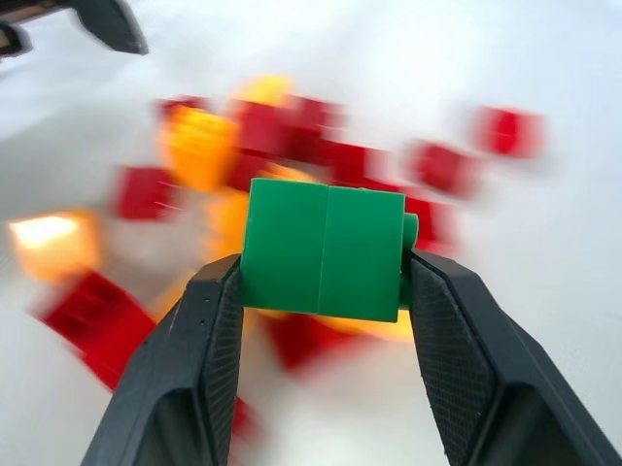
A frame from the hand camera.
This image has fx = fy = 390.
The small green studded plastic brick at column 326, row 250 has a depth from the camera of 92 mm.
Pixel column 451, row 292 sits 73 mm from the camera.
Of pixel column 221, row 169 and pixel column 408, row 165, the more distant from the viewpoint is pixel column 408, row 165.
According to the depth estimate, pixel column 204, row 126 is 204 mm from the camera.
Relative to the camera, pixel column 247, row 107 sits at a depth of 229 mm.
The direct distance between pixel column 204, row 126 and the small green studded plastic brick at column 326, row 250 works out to 141 mm.
